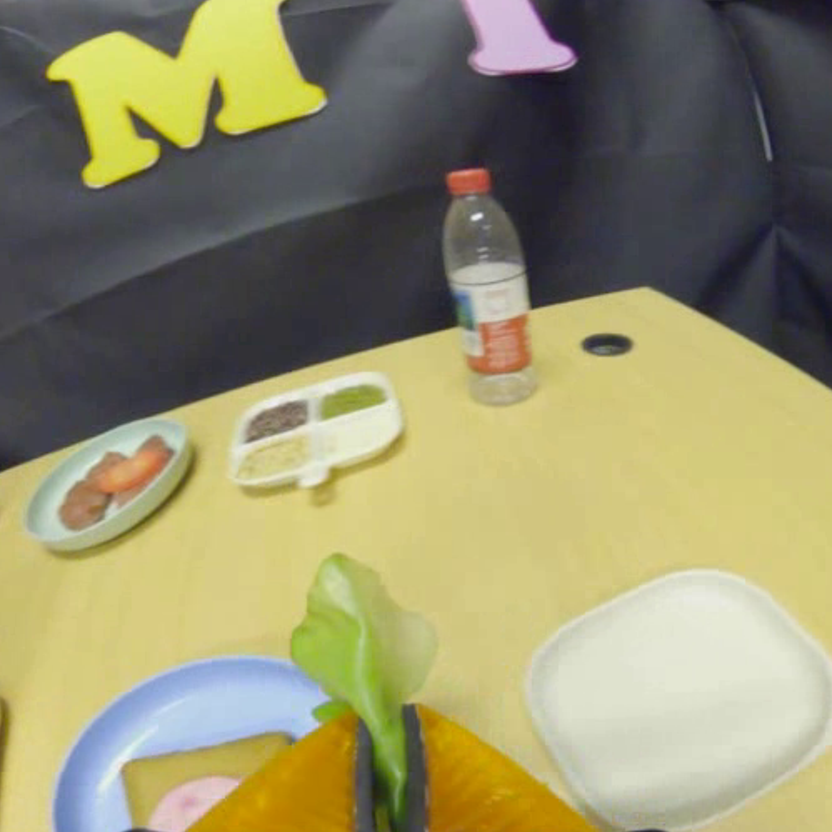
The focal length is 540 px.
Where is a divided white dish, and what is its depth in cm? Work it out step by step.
Location: (315, 429)
Edge pixels: (232, 462), (400, 406)
Size in pixels = √((400 − 232)² + (462 − 406)²) = 177 px
Actual size ≈ 16.3 cm
Distance = focal length × actual size / size in pixels = 540 × 16.3 / 177 = 49.7 cm
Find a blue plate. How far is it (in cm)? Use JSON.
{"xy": [165, 732], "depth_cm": 24.0}
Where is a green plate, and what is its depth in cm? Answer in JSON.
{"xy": [109, 486], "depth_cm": 47.2}
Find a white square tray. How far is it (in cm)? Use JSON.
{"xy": [682, 696], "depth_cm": 21.0}
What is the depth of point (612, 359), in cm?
50.8
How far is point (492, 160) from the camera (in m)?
0.632
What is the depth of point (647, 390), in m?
0.447
